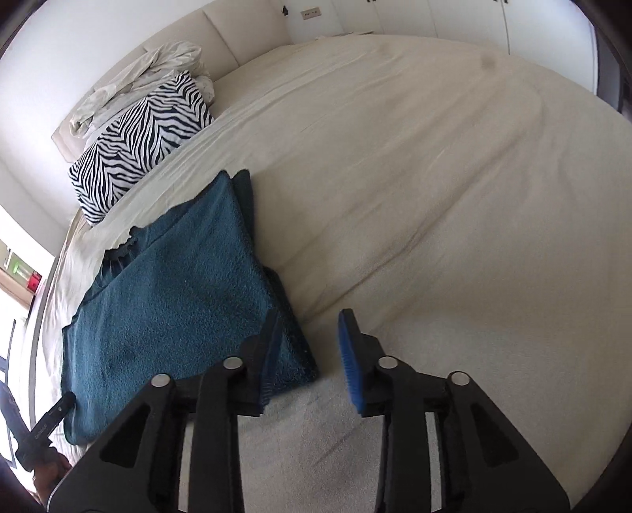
Say which is nearer to the lens: point column 158, row 118 or point column 395, row 327.
1) point column 395, row 327
2) point column 158, row 118
1
Quick one: depth of point column 155, row 196?
1) 42.5 cm
2) 133.2 cm
3) 24.0 cm
4) 75.3 cm
1
I need to know which is nearer the camera, point column 394, row 158 or point column 516, row 216.
1) point column 516, row 216
2) point column 394, row 158
1
Along the viewing direction, how far away is point column 228, row 262?
1) 21.1 cm
2) 9.9 cm
3) 45.0 cm
1
Find the distance between point column 238, row 142 and the camera.
1) 39.1 cm
2) 71.9 cm
1
